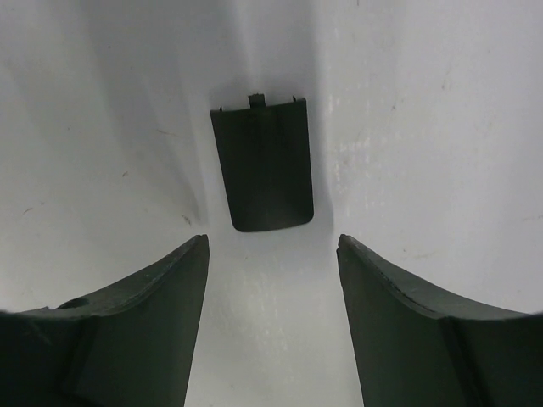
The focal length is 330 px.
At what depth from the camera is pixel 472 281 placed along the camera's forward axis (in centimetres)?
18.0

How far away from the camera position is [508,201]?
0.519ft

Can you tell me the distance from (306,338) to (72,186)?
14.7 centimetres

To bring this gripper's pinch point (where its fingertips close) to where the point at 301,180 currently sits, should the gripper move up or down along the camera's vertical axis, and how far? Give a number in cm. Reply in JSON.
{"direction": "up", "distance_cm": 2.8}

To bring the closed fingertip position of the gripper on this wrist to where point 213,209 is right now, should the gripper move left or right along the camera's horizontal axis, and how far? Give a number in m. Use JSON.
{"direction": "left", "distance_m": 0.027}

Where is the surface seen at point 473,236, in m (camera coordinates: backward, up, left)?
(-0.167, -0.016, -0.101)

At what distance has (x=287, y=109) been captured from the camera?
128 mm

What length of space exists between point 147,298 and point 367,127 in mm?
107

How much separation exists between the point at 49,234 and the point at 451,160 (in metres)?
0.19

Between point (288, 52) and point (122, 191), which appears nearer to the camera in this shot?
point (288, 52)

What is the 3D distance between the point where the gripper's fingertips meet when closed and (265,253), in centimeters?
1.8

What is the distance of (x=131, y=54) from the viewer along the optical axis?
0.12 m

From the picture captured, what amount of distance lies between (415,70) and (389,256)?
89 mm

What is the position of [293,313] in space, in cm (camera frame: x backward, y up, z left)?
(-18.4, -6.0, -1.0)

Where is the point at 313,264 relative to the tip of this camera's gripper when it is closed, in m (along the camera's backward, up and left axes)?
(-0.020, -0.014, -0.021)

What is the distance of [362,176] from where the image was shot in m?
0.15

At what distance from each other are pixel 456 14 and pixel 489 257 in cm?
12.0

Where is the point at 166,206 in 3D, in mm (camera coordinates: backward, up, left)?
(-151, 0, 49)

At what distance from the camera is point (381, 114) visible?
5.38 inches

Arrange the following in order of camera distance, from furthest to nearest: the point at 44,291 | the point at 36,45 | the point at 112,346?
the point at 44,291, the point at 36,45, the point at 112,346

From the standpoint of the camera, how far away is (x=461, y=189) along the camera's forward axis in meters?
0.15

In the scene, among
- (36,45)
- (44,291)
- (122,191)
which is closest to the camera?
(36,45)

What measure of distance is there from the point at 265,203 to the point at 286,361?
0.11 metres

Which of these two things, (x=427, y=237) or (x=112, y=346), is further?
(x=427, y=237)

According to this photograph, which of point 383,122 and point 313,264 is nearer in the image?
point 383,122

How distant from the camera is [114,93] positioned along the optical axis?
0.13m

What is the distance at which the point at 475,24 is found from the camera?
0.404 ft
